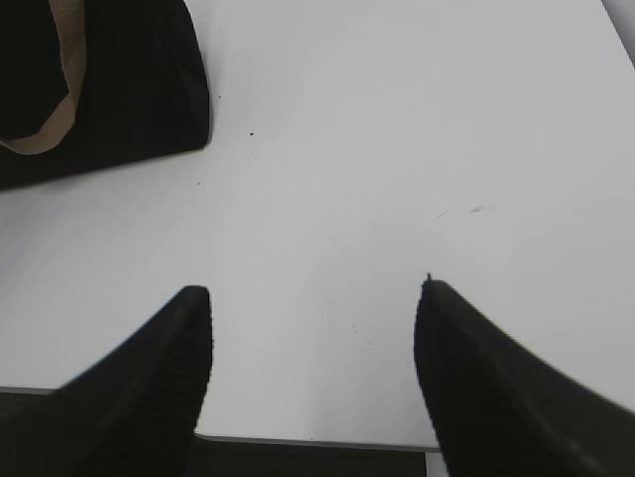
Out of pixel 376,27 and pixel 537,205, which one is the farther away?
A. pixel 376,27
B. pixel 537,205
A
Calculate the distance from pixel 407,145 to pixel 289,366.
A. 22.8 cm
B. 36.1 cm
A
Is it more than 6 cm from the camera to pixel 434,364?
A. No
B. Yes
B
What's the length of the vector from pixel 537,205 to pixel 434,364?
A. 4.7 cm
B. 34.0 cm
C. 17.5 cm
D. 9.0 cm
B
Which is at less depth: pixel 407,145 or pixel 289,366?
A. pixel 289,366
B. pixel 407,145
A
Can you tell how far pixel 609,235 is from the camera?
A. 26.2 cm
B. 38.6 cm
B
